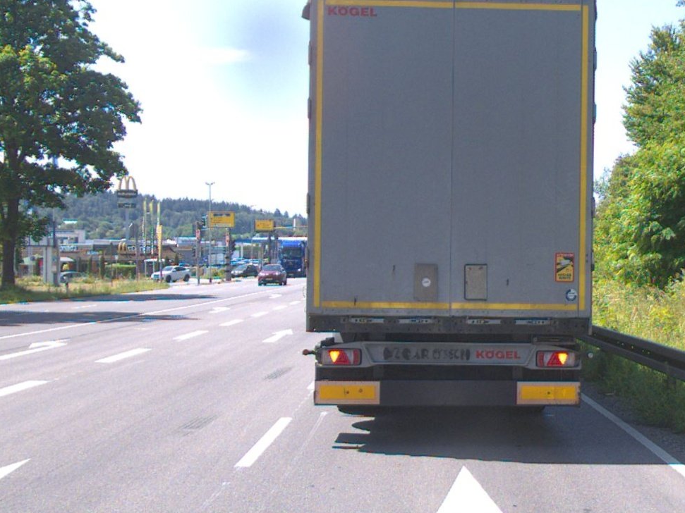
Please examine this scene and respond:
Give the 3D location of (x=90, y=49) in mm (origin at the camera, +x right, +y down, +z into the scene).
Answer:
(-12366, -9776, 58491)

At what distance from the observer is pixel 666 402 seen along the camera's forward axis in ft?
39.3

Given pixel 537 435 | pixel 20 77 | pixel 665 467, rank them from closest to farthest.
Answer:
pixel 665 467, pixel 537 435, pixel 20 77

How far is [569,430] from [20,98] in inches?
1925

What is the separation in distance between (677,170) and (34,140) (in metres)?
39.1

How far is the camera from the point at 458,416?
1230 cm

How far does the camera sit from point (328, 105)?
10.1 m

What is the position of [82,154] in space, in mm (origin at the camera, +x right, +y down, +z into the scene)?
(-12981, -4853, 59257)

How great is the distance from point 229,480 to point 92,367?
954 cm

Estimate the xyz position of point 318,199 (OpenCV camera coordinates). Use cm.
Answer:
(-21, -48, 1012)

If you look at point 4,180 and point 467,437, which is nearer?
point 467,437

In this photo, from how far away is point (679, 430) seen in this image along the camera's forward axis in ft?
36.8

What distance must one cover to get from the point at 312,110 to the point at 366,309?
173cm

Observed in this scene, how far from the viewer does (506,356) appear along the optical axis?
10.2 metres

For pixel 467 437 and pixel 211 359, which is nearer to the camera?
pixel 467 437

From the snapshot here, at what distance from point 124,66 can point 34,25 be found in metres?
4.50

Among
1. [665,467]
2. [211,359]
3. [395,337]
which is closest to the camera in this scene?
[665,467]

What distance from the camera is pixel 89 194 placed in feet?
208

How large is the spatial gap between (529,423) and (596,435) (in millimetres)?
1043

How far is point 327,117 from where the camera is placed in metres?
10.1

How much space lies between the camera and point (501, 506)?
7599mm

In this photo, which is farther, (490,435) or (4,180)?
(4,180)

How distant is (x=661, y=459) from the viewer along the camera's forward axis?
9.39m
